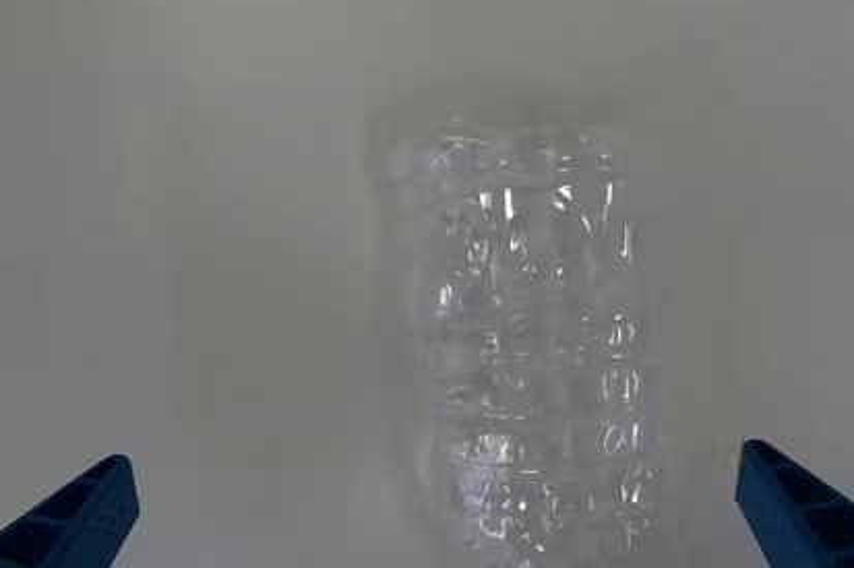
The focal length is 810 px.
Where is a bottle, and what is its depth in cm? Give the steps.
Position in the image: (538, 354)
Edges: (419, 458), (660, 432)
Size in pixels = √((660 − 419)² + (458 − 432)²) = 242 px
Real size ≈ 7.0 cm
Distance = focal length × real size ÷ size in pixels = 810 × 7.0 ÷ 242 = 23.4 cm
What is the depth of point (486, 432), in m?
0.226
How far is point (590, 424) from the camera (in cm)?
23.1
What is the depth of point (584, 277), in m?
0.235
